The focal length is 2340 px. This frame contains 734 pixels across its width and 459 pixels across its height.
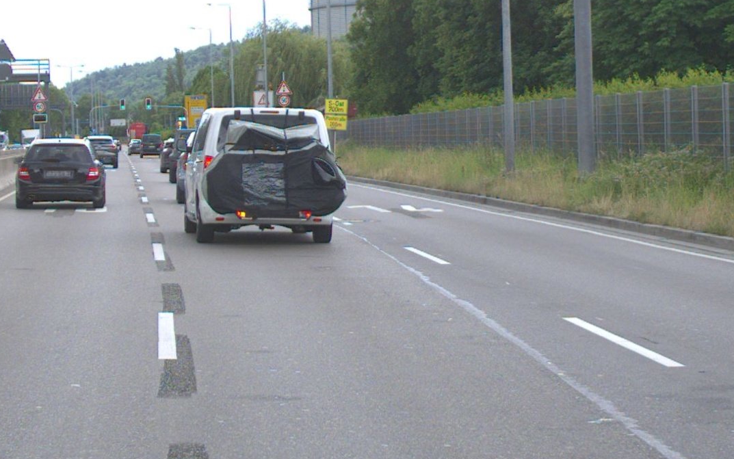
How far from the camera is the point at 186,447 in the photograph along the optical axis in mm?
11397

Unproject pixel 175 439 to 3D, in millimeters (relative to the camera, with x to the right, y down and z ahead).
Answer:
(-953, 1036, 11668)

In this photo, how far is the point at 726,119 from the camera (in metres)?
40.8

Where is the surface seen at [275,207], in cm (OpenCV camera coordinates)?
(-116, -27, 2976)

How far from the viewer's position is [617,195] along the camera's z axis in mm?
41294

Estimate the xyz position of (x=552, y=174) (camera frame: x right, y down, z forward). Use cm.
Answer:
(400, -118, 5073)

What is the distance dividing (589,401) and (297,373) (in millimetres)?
2267

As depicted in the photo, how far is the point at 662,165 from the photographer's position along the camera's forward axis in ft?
138

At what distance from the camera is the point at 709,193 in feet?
115

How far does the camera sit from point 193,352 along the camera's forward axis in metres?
16.1

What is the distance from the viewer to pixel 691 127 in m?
44.1

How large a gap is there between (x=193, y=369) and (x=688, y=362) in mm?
3300

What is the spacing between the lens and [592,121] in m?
55.3

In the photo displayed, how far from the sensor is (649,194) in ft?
126
